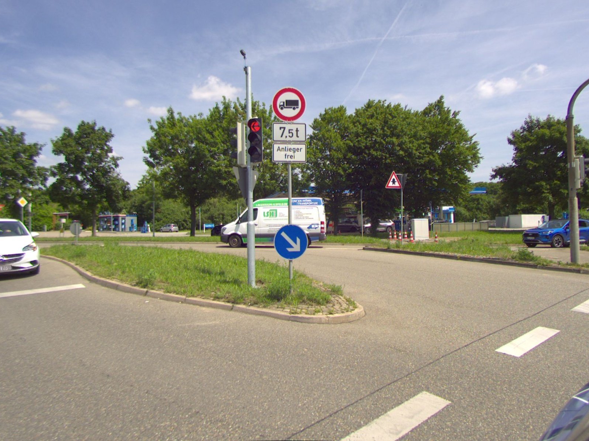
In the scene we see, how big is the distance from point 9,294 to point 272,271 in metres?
5.29

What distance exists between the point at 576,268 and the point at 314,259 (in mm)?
7630

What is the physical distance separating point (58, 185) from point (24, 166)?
5.27 metres

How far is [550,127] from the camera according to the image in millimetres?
36078

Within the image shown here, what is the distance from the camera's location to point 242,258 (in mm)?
10461

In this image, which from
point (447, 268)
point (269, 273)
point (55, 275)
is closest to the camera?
point (269, 273)

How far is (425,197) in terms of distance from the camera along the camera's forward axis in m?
32.3

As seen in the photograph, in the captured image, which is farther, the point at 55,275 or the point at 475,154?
the point at 475,154

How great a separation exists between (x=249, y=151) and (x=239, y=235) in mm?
12722

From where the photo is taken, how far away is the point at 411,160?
2854 centimetres

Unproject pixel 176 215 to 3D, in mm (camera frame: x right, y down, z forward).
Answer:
(-23571, -975, 72690)

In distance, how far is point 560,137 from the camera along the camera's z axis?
3548 centimetres

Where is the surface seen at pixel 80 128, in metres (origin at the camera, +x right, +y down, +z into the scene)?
(-21.04, -8.70, 35.68)

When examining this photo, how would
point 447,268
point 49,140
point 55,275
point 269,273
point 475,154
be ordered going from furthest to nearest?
point 49,140
point 475,154
point 447,268
point 55,275
point 269,273

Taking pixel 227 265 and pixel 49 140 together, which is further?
pixel 49 140

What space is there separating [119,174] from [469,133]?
3564 centimetres

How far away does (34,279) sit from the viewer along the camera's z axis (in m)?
8.67

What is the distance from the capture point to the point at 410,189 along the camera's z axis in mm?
31254

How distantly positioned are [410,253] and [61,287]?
1178 cm

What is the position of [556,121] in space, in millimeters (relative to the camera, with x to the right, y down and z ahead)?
(26623, -9744, 37387)

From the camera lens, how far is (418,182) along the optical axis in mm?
32360

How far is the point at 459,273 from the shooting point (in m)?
9.60

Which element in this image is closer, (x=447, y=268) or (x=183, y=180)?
(x=447, y=268)
